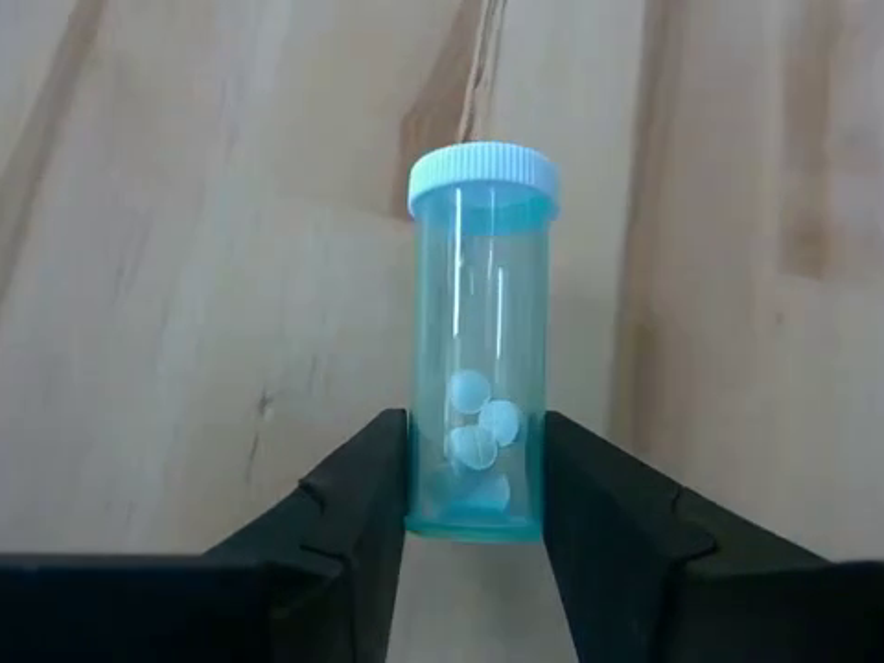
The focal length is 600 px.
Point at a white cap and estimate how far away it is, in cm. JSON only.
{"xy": [468, 162], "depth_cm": 9.5}
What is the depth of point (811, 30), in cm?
16.6
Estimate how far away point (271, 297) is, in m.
0.12
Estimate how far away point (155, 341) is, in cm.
11.5
